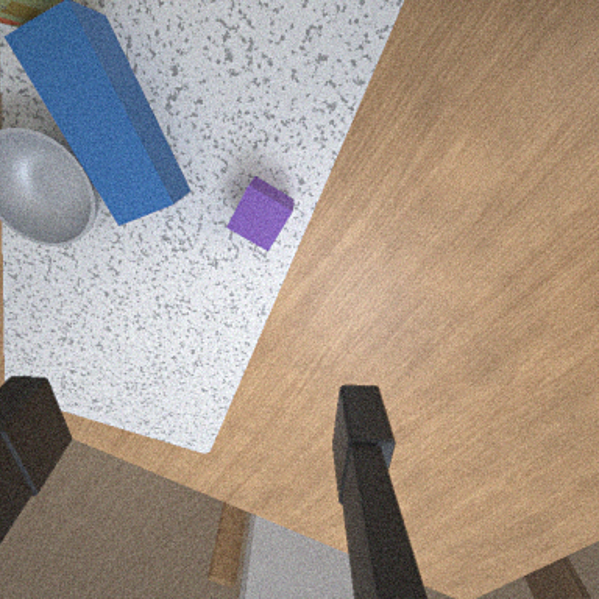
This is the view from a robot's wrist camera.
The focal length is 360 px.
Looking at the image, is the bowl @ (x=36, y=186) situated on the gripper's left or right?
Left.

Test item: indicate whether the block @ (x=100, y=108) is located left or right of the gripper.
Left.

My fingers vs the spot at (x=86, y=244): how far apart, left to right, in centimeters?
Left 15.6cm.

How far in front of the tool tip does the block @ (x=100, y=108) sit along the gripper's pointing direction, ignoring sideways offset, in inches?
7.4in.

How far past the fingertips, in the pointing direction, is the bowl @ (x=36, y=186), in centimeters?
22.9cm.

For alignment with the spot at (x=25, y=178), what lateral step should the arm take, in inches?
Left 7.4in.

